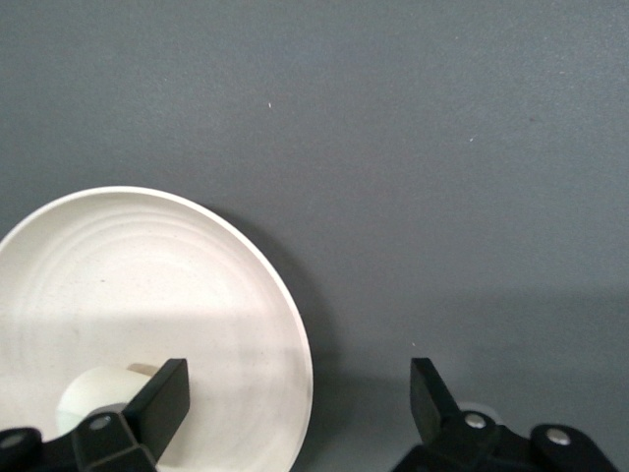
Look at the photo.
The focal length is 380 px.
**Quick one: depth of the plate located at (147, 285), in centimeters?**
22.2 cm from the camera.

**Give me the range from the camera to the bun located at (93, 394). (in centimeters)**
Close to 21.6 cm.

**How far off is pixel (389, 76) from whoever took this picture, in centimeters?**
The camera is 20.3 cm from pixel (389, 76).

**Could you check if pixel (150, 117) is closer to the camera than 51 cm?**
yes

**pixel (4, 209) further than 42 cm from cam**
no

